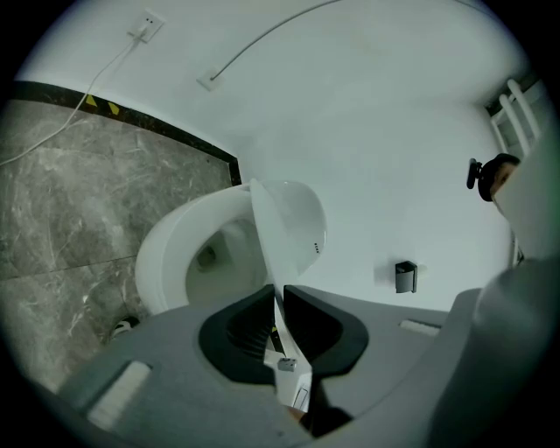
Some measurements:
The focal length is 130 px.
Can you measure the bowl seen at (171,258) to the toilet lid seen at (288,222)? Say it as you would aloud.
forty-four centimetres
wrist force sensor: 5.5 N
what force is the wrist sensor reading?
5.5 N
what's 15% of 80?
12
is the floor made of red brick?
no, it's grey and marble-looking
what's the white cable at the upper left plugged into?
an outlet on the wall
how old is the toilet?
Can't tell its age from a photo.
